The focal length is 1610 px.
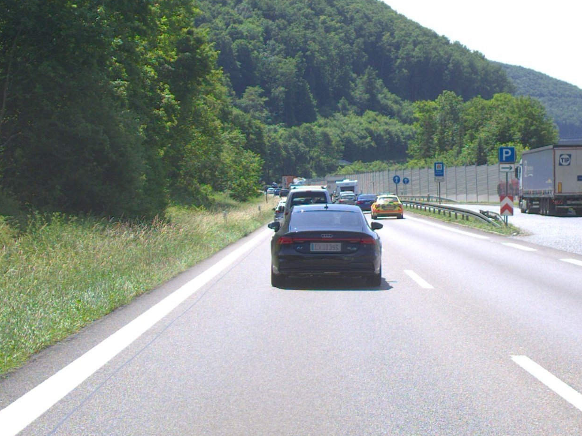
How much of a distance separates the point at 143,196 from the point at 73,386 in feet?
134

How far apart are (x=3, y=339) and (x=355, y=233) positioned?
12.8 m

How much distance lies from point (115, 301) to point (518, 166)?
4224cm

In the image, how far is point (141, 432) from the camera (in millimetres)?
10461

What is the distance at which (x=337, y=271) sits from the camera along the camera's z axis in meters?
26.1

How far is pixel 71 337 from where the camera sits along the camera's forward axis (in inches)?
661

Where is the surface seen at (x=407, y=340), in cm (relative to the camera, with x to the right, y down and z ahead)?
(125, 130, 1720)

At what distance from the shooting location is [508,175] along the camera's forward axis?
61.9 metres

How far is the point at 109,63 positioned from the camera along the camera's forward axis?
4869 cm

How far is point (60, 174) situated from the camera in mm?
46827

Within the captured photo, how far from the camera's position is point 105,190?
47.0 metres

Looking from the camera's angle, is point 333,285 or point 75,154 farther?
point 75,154

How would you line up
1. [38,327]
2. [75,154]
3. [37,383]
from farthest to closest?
[75,154]
[38,327]
[37,383]

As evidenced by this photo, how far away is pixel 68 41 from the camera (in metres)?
48.0

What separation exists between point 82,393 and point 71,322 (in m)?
5.20

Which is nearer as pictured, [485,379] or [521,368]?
[485,379]

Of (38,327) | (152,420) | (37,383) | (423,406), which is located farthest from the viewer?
(38,327)

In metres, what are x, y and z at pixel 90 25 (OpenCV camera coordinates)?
(-5.81, -5.58, 46.87)

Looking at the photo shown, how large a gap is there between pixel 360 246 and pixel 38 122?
24.1 m

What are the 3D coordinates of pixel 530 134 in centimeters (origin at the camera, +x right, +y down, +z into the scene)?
(918, -318, 6165)

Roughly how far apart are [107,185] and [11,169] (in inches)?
109

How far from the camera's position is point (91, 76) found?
4717cm

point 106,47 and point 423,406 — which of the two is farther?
point 106,47
